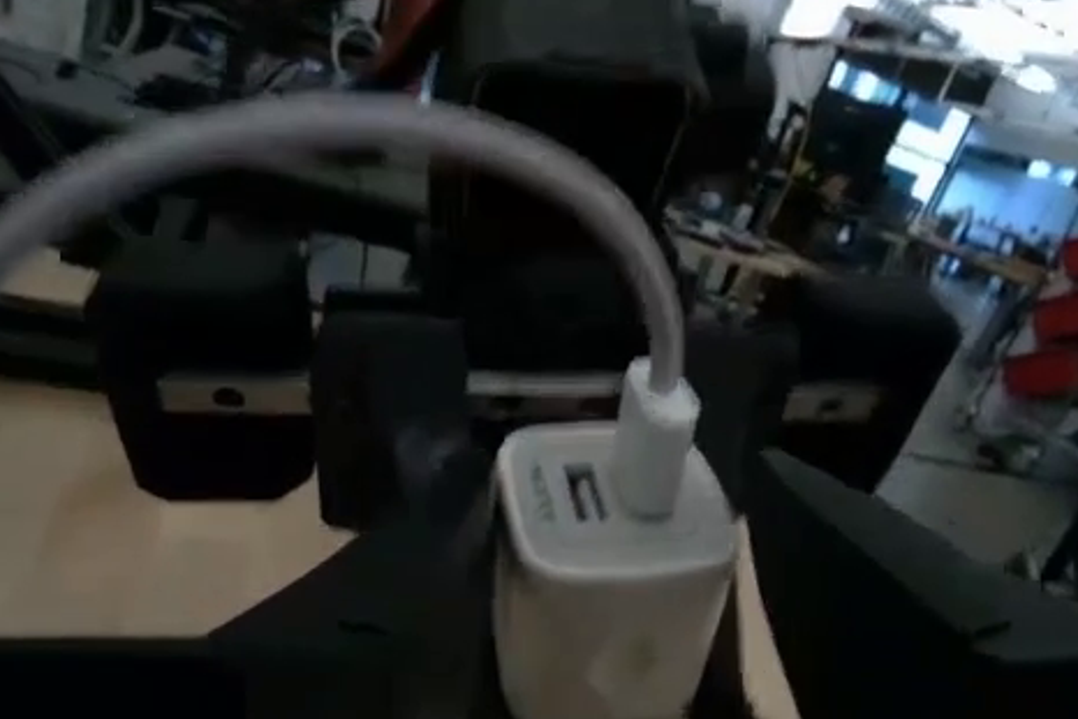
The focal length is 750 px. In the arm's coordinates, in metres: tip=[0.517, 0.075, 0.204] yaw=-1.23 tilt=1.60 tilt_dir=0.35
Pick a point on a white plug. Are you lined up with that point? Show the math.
White plug: at (616, 565)
Going straight down, the gripper lands at: (616, 482)
Error right in the image ≈ 0.001 m
Error up in the image ≈ -0.013 m
Image right, in the arm's axes = (cos(yaw), sin(yaw)) = (cos(-1.23), sin(-1.23)) = (0.334, -0.942)
Image up, in the arm's axes = (-sin(yaw), cos(yaw)) = (0.942, 0.334)
Move = error right × image right + error up × image up = 0.001 × (0.334, -0.942) + (-0.013) × (0.942, 0.334) = (-0.012, -0.005) m
Target = tip + move = (0.517, 0.075) + (-0.012, -0.005) = (0.505, 0.070) m
Distance to move = √((-0.012)² + (-0.005)²) = 0.013 m
Lined up (within 0.02 m)? 0.013 < 0.02, so yes
